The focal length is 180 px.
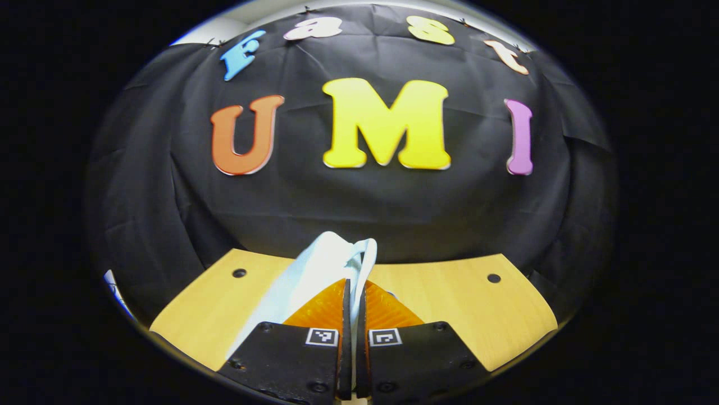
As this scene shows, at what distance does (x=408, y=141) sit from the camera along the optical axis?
0.418 m

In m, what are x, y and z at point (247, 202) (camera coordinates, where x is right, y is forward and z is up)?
(-0.361, 0.501, 0.006)

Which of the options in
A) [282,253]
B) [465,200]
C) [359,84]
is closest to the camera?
[359,84]

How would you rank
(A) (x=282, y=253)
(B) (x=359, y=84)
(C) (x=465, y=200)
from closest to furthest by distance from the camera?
1. (B) (x=359, y=84)
2. (C) (x=465, y=200)
3. (A) (x=282, y=253)

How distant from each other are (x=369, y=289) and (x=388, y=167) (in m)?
0.378

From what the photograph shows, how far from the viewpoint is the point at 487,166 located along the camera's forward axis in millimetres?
417

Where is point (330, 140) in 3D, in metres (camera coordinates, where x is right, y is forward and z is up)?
(-0.074, 0.435, 0.189)

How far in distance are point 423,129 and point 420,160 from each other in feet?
0.307

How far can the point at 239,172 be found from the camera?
1.549ft

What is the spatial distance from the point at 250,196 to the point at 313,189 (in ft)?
0.722

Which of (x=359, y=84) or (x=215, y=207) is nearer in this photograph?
(x=359, y=84)

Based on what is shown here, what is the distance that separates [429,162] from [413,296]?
404 mm

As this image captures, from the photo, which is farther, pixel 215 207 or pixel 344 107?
pixel 215 207

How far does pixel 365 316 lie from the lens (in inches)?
3.26

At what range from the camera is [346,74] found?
368 mm

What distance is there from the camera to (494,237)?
493 mm

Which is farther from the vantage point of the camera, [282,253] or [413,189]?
[282,253]

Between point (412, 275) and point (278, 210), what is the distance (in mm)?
462

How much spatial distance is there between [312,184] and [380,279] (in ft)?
1.185

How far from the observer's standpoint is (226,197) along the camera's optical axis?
1.633 feet

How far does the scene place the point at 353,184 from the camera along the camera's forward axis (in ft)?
1.526

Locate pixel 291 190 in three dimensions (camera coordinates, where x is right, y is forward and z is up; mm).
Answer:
(-193, 482, 46)
